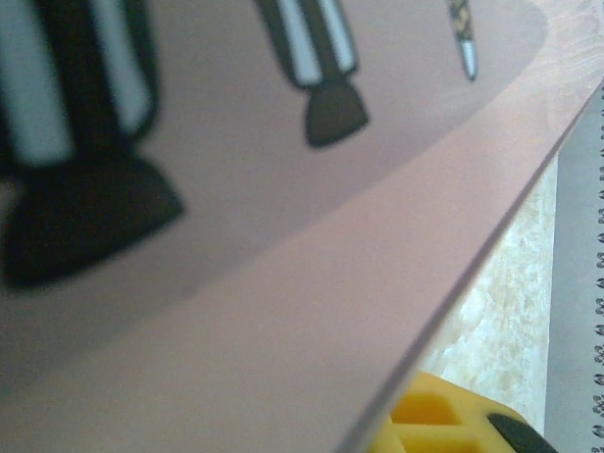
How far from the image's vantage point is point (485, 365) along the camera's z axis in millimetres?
295

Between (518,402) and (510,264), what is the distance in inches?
5.29

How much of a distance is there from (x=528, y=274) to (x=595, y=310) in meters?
0.192

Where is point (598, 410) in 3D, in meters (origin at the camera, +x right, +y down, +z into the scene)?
(0.361, 0.224, 0.472)

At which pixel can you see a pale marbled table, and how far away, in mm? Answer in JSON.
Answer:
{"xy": [512, 282], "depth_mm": 346}

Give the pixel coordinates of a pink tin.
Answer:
(281,322)

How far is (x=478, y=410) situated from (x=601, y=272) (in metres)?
0.568

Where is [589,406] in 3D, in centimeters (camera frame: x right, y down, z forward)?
(35.4, 22.2, 47.7)

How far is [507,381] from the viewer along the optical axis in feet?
1.110

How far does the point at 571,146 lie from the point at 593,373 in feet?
1.016

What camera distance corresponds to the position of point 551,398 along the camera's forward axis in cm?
50.2

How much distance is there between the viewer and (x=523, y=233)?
14.73 inches

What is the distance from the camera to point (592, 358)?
486 mm

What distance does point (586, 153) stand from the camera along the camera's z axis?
546 millimetres

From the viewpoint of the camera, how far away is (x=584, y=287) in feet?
1.671

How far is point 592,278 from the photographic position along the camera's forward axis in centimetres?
50.6

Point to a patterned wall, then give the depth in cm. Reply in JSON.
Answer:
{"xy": [580, 282], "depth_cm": 51.3}
